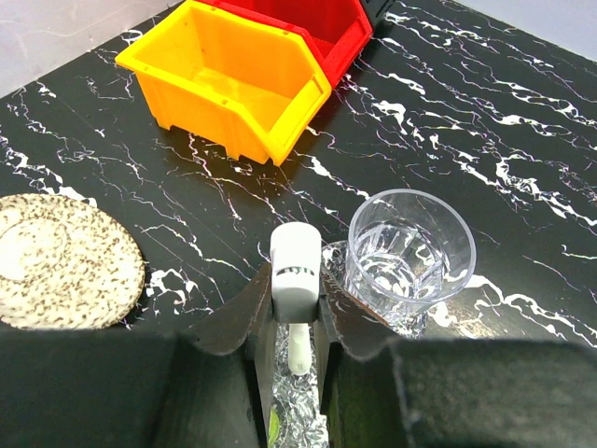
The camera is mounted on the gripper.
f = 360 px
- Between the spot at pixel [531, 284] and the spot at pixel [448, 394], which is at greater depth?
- the spot at pixel [531, 284]
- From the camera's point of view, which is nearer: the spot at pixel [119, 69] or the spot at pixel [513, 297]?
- the spot at pixel [513, 297]
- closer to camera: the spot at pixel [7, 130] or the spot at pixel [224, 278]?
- the spot at pixel [224, 278]
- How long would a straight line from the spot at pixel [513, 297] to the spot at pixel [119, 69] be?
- 506 millimetres
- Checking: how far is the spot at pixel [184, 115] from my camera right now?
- 372 millimetres
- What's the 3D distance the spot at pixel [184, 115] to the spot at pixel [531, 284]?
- 370 millimetres
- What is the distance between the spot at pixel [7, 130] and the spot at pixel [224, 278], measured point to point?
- 308 millimetres
